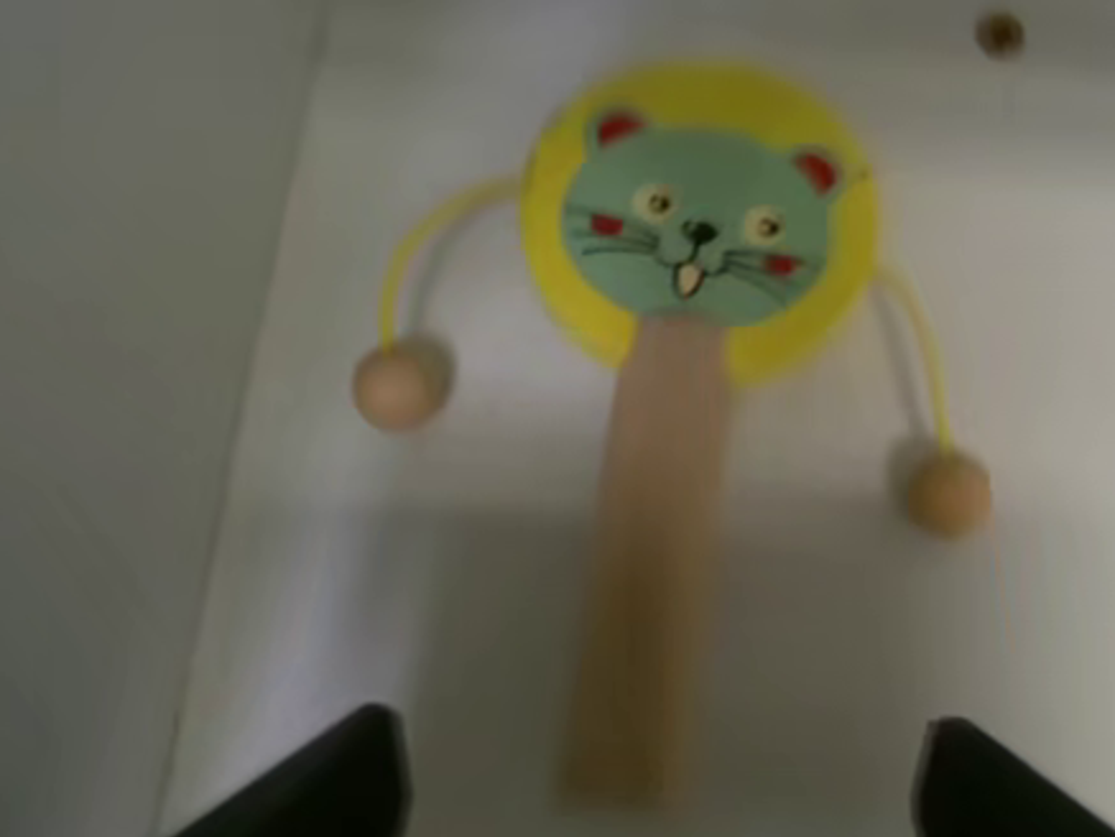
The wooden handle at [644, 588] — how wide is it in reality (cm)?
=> Close to 1.5 cm.
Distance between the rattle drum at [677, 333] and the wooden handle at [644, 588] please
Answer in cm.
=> 3.6 cm or so.
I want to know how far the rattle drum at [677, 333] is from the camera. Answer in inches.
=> The rattle drum at [677, 333] sits about 4.7 in away.
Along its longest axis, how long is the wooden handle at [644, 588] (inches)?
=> 2.6 in.
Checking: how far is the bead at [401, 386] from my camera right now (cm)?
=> Close to 11.6 cm.
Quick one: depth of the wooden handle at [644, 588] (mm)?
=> 112 mm from the camera.
